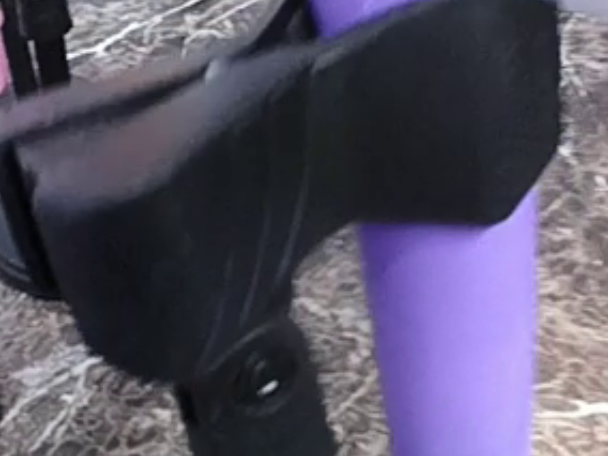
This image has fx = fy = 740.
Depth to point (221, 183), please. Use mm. ~79 millimetres
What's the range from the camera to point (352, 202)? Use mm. ~100 millimetres
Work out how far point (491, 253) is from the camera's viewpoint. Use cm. ~11.4 centimetres
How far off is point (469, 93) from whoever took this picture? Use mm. ~95 millimetres
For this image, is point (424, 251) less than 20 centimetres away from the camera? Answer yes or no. Yes
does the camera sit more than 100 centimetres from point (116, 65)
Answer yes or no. No
